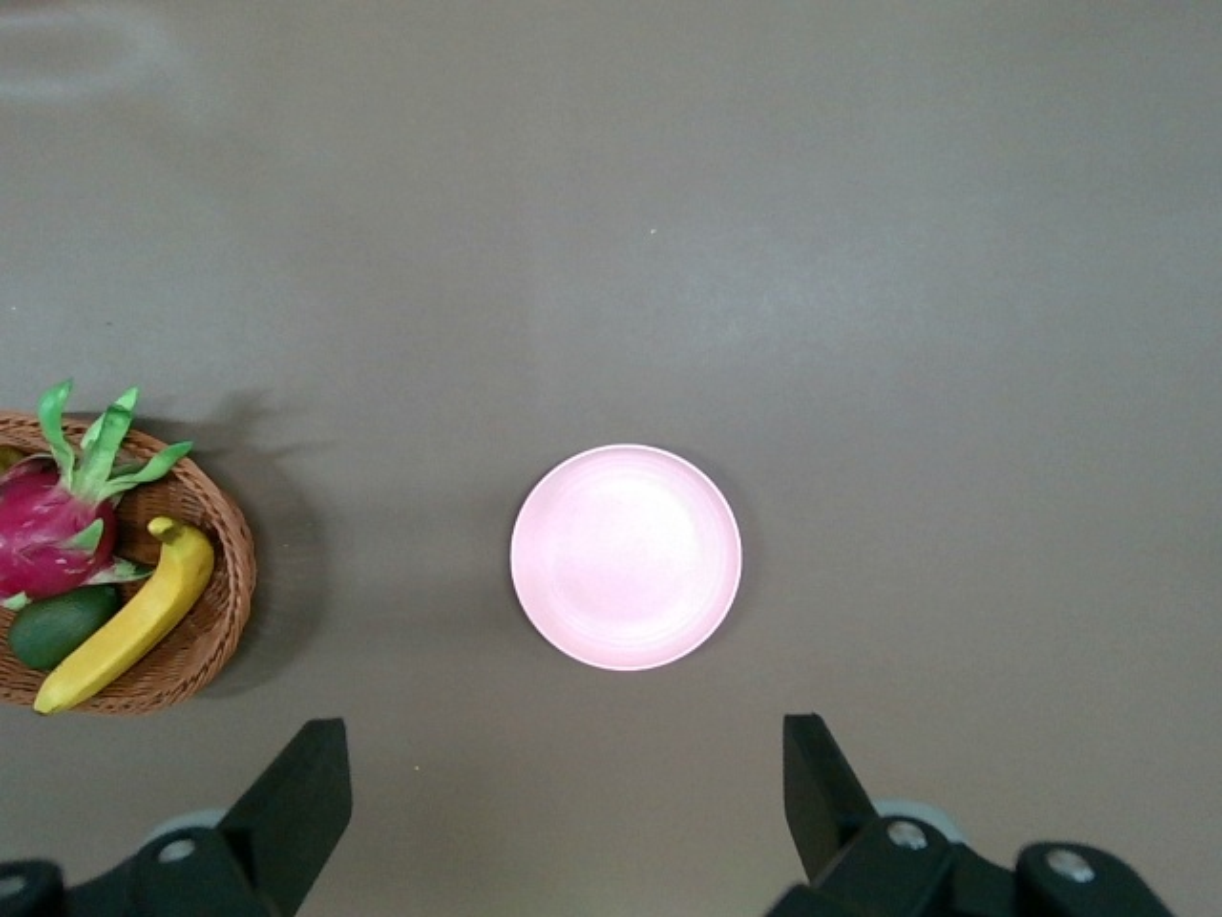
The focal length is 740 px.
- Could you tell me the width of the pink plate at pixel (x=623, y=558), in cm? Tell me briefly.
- The pink plate at pixel (x=623, y=558) is roughly 19.8 cm across.
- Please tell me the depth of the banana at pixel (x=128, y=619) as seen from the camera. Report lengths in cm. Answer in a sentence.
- The distance between the lens and the banana at pixel (x=128, y=619) is 60.4 cm.
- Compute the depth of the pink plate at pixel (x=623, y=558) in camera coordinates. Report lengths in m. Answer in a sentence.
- The camera sees the pink plate at pixel (x=623, y=558) at a depth of 0.643 m.
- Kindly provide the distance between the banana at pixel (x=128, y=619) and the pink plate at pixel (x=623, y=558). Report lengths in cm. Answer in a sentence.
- The distance of the banana at pixel (x=128, y=619) from the pink plate at pixel (x=623, y=558) is about 41.3 cm.
